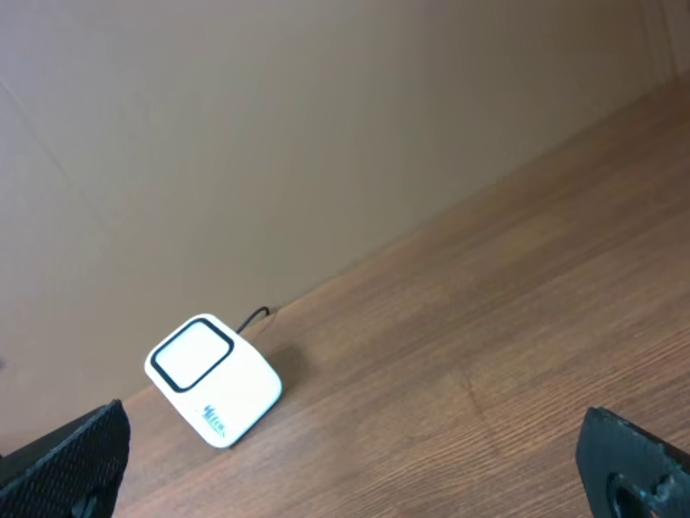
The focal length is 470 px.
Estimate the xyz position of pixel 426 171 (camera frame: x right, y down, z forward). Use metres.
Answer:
(0.107, -0.114, 0.609)

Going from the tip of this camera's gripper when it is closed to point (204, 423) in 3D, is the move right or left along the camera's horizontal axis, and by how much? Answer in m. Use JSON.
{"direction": "left", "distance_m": 0.130}

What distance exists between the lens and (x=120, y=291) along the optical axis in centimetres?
61.8

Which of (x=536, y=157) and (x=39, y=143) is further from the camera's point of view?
(x=536, y=157)

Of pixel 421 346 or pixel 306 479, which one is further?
pixel 421 346

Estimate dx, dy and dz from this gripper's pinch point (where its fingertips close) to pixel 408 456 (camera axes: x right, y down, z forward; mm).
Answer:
(43, 103, 228)

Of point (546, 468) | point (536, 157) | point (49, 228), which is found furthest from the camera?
point (536, 157)

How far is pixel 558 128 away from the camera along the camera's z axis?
2.002 ft

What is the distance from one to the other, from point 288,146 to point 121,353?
37.1cm

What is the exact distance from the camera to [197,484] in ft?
1.383

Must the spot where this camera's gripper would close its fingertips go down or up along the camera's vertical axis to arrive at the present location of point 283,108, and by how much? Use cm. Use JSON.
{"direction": "up", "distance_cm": 21.4}

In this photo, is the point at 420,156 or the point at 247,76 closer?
the point at 247,76

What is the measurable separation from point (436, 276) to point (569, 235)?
5.47 inches

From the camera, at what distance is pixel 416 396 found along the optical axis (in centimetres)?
36.8

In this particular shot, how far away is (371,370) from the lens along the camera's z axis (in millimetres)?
427

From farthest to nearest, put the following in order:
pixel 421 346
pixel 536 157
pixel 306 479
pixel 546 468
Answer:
pixel 536 157 → pixel 421 346 → pixel 306 479 → pixel 546 468

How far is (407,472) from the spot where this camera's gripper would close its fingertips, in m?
0.246

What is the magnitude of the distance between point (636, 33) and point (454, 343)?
48.4 centimetres

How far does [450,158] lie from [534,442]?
0.407 m

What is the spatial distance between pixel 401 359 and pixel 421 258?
0.560ft

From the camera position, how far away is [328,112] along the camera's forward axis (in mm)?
565

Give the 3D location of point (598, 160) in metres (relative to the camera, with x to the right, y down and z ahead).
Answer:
(0.292, -0.113, 0.528)

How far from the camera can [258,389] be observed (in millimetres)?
452

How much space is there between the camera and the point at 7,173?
0.544 m

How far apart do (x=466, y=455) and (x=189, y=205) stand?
1.448 feet

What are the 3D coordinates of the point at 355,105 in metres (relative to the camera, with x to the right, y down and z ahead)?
(0.013, -0.186, 0.566)

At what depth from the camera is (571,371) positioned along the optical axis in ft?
1.017
